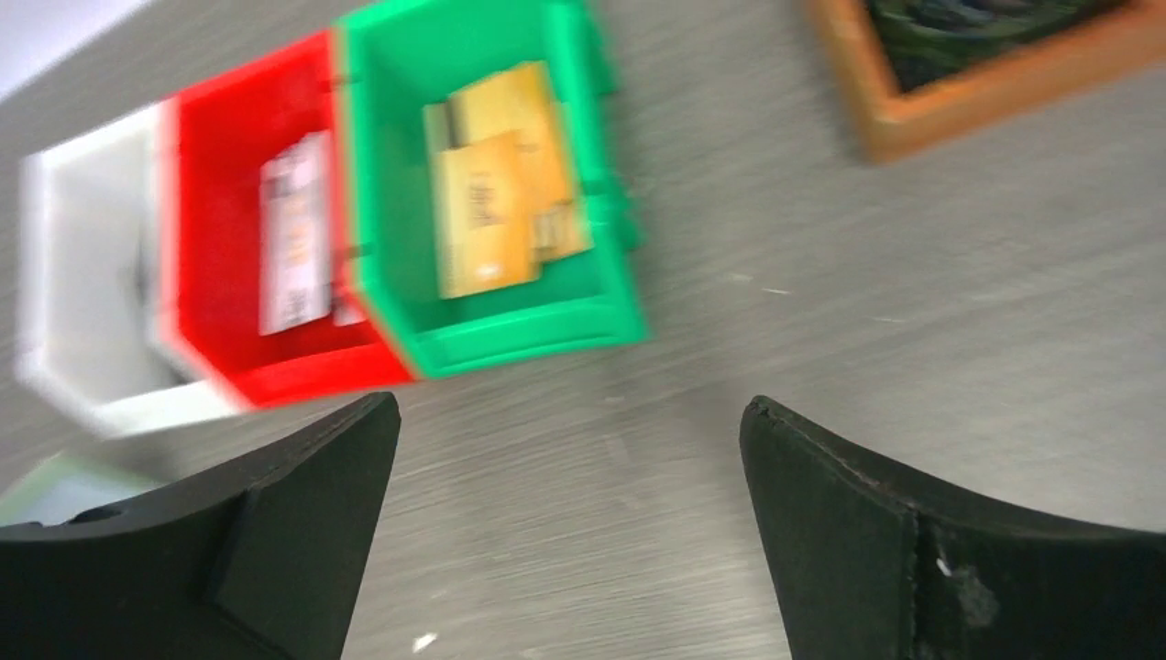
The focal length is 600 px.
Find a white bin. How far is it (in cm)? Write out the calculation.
Pixel: (91, 363)
Endpoints: (66, 141), (142, 433)
Size in the image = sqrt((142 - 66)**2 + (433 - 141)**2) = 302 px
Real size ~ 18.8 cm
Depth = focal length * real size / size in the image = 600 * 18.8 / 302 = 37.4 cm
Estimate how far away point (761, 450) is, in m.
0.134
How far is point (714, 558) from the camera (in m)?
0.279
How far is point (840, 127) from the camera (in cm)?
28.2
